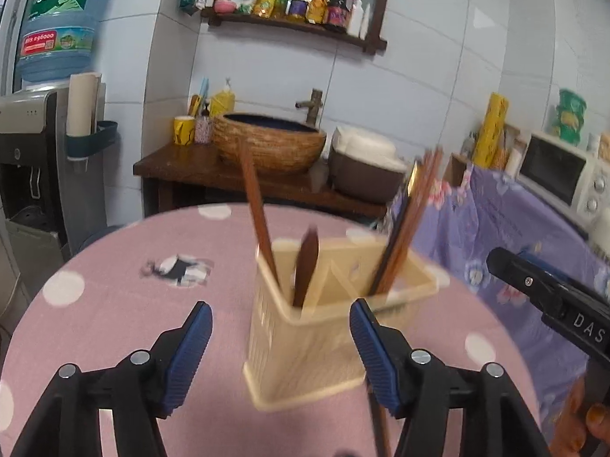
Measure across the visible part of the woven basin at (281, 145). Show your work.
Physical size ~ 34.2 cm
Edge pixels: (213, 134), (321, 152)
Size in the image = sqrt((321 - 213)**2 + (152 - 134)**2) = 109 px
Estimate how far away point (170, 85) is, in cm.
81.2
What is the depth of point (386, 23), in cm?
83.5
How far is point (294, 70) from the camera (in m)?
0.97
